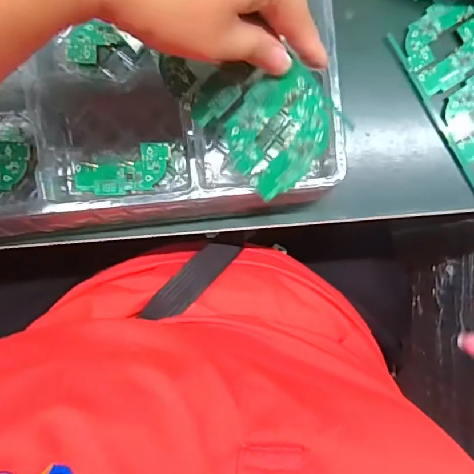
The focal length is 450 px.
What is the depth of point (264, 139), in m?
0.26
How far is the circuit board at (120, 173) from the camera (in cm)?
29.7
